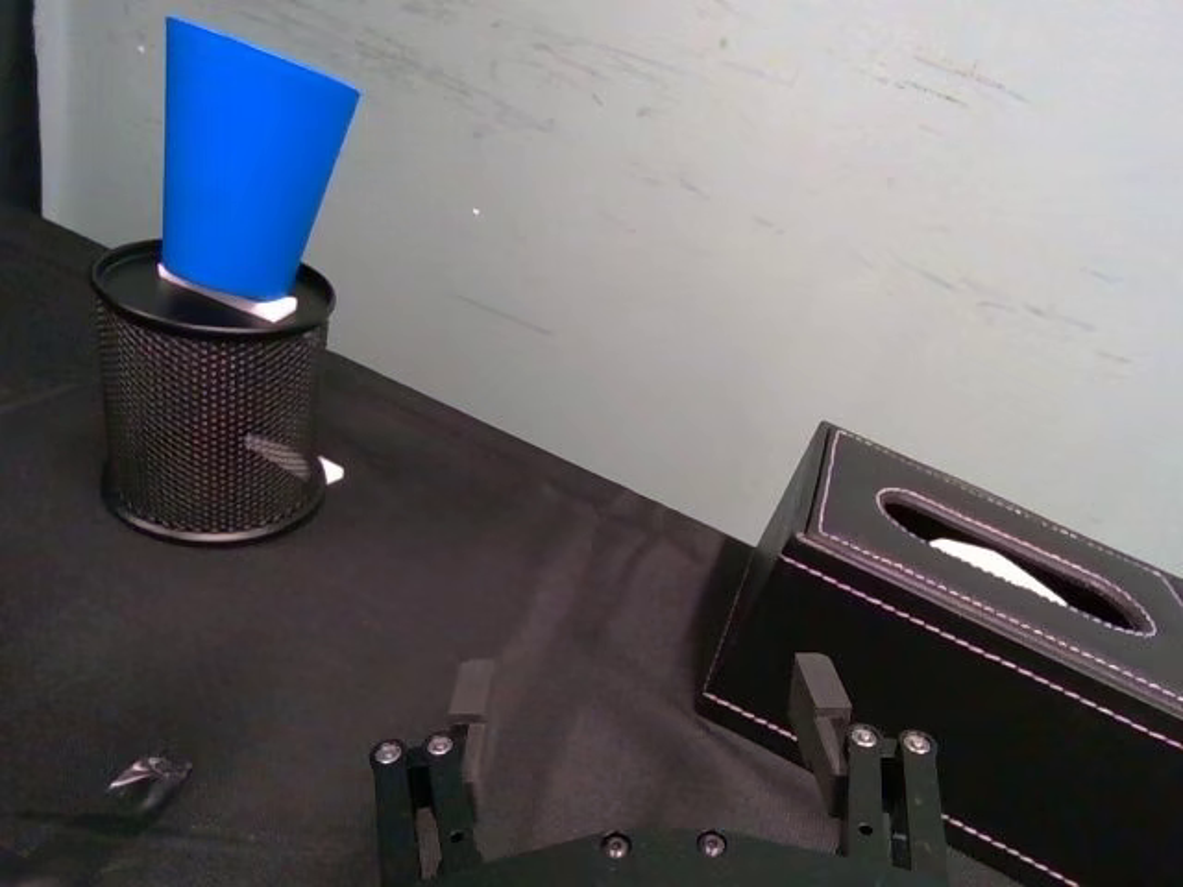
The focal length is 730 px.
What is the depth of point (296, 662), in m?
0.257
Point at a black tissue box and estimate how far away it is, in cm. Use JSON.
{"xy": [960, 629], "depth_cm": 24.3}
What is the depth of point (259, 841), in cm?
20.2
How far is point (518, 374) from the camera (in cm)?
76.9
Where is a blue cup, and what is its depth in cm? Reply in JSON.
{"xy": [244, 157], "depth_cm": 23.7}
